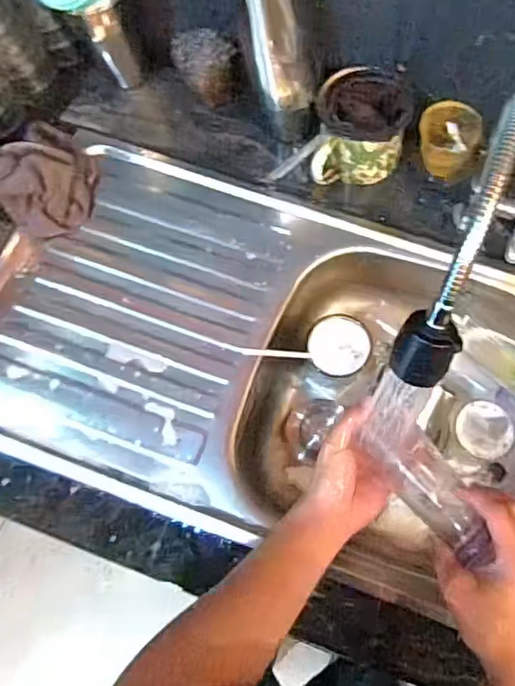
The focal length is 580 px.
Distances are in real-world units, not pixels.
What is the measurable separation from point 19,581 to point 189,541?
3.812 ft

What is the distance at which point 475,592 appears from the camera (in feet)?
1.515

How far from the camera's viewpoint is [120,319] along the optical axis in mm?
711

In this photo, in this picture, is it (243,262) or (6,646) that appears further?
(6,646)

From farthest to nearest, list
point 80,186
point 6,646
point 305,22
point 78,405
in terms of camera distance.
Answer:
point 6,646, point 80,186, point 78,405, point 305,22

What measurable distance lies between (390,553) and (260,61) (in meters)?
0.601

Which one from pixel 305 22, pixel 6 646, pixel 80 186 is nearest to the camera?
pixel 305 22

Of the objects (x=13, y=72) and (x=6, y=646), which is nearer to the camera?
(x=13, y=72)

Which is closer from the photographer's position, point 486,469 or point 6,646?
point 486,469

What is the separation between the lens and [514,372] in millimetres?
711

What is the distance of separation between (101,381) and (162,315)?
0.329ft

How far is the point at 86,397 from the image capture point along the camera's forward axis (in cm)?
68.9

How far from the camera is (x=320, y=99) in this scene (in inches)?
26.35

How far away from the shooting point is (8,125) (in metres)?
0.783

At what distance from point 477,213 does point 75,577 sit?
1575mm

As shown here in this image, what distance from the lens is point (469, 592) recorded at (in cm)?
46.4

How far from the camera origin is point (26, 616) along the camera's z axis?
1.601 meters

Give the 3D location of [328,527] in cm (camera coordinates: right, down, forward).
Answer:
(6.7, 16.3, 52.5)

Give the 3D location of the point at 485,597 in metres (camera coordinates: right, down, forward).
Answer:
(0.185, 0.205, 0.457)

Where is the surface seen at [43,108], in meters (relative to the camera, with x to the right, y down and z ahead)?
(-0.280, -0.317, 0.816)

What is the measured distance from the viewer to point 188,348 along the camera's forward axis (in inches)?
27.13

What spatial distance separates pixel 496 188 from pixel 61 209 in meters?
0.547

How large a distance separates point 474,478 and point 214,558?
1.089ft
